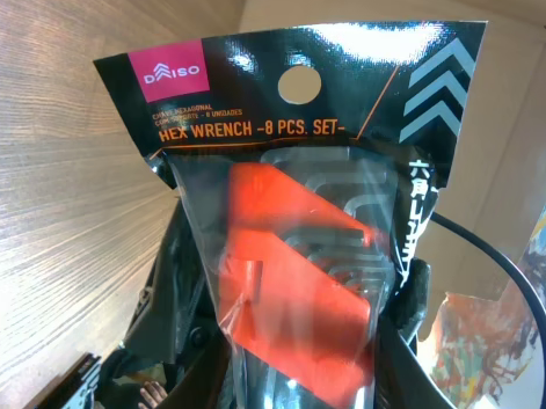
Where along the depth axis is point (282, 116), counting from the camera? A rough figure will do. Roughly 89 millimeters.
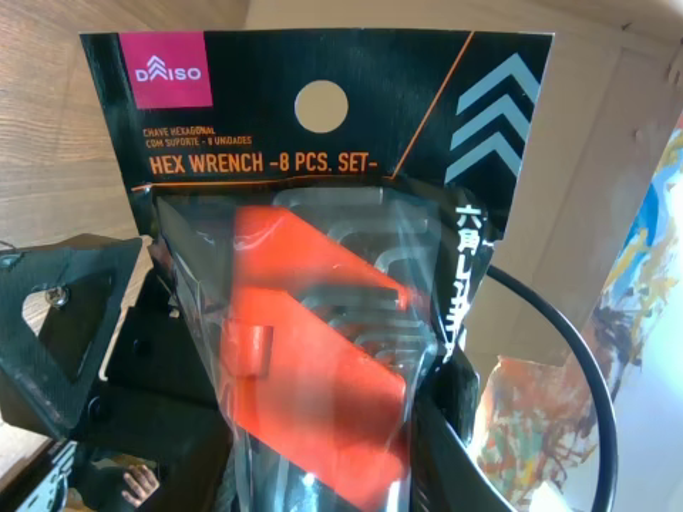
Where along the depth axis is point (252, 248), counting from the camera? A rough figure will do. Roughly 85 millimeters.
